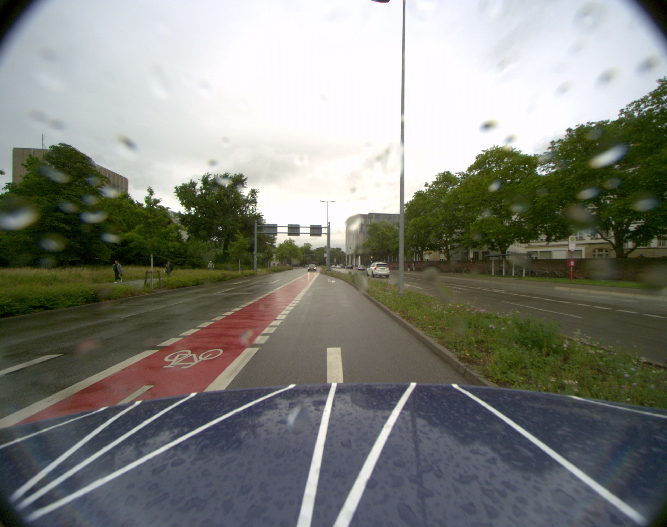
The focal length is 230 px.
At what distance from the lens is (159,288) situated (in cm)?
1483

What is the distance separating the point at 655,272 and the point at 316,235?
3532cm

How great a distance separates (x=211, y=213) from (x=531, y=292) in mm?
43734

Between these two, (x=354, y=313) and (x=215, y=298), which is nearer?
(x=354, y=313)

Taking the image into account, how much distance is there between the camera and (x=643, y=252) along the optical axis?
39472 mm

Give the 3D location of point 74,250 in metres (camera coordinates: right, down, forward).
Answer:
(-21.60, -1.28, 19.42)

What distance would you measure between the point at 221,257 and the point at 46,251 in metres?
25.0

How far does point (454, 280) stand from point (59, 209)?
36909 mm

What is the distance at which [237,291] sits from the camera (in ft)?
48.3

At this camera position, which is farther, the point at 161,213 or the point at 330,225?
the point at 330,225

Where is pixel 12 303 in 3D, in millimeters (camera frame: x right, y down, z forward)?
(-9944, 1152, 7221)

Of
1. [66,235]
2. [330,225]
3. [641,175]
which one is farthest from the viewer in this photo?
[330,225]

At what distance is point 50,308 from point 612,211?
116 ft

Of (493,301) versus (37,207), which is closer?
(493,301)

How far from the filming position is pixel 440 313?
5.99 meters

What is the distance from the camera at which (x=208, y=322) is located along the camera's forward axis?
23.0 ft

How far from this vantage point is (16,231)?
18.4 meters

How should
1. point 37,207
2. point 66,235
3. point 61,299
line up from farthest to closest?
1. point 66,235
2. point 37,207
3. point 61,299

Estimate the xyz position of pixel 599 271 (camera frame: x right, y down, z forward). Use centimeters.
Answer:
(2781, 59, 2458)

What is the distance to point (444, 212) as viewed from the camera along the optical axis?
3485 centimetres

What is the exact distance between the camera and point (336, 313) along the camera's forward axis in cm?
801

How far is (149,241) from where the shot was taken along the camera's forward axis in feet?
43.8

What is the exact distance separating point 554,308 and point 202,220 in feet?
144
